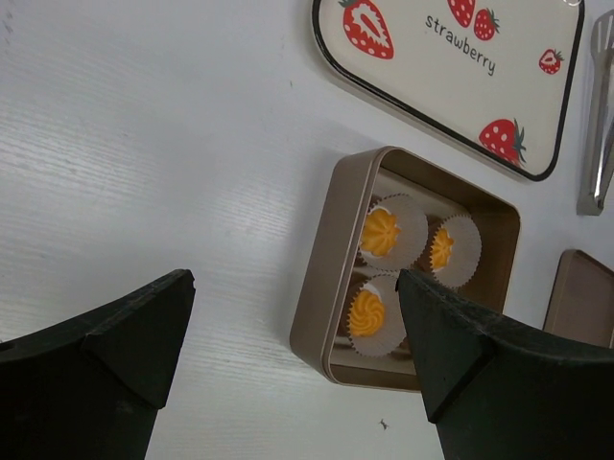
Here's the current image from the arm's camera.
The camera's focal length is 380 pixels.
Which one is more distant from the lens: the spot at pixel (37, 141) or the spot at pixel (83, 402)? Answer in a sentence.
Answer: Of the spot at pixel (37, 141) and the spot at pixel (83, 402), the camera is farther from the spot at pixel (37, 141).
For the spot at pixel (255, 309) and the spot at pixel (152, 210), how much farther from the camera is the first? Report lengths in cm. Answer in a sentence.
Answer: The offset in depth of the spot at pixel (255, 309) relative to the spot at pixel (152, 210) is 3.9 centimeters.
From the camera's point of view, is the spot at pixel (478, 62) or the spot at pixel (573, 104) farther away? Answer in a sentence.
Answer: Between the spot at pixel (573, 104) and the spot at pixel (478, 62), the greater distance from the camera belongs to the spot at pixel (573, 104).
Camera distance of the spot at pixel (158, 261)? Report lengths in cm. Answer in a sentence.
Answer: The depth of the spot at pixel (158, 261) is 26.0 centimeters.
How far is it from the spot at pixel (152, 210) over to the spot at pixel (573, 104)? Report lengths in cm. Answer in a sentence.
Answer: The distance of the spot at pixel (152, 210) from the spot at pixel (573, 104) is about 53.7 centimeters.
